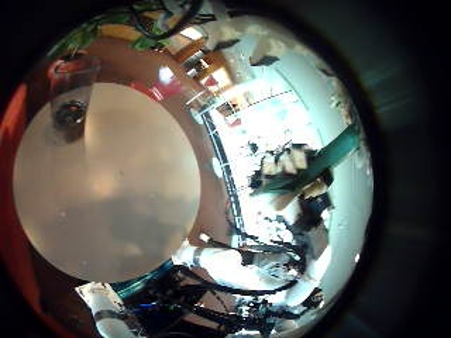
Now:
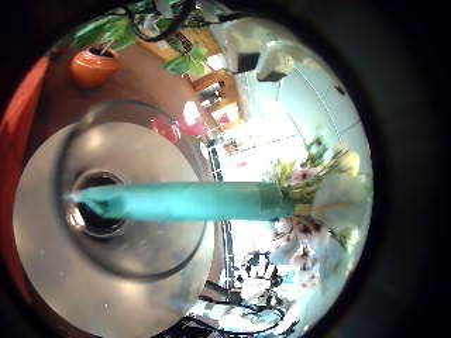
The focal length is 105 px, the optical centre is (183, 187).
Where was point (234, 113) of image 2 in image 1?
[224, 77]
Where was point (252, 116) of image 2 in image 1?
[245, 78]
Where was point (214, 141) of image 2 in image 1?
[206, 105]
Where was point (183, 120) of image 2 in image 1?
[161, 84]
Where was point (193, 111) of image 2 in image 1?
[168, 74]
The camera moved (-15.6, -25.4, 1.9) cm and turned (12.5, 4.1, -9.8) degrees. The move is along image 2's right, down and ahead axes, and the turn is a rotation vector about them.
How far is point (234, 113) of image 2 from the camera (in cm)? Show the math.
Match in image 1: (224, 77)
Lens distortion: too large to triangulate
Depth ≈ 473.6 cm
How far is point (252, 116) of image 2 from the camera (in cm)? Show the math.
Match in image 1: (245, 78)
Lens distortion: too large to triangulate
Depth ≈ 371.1 cm
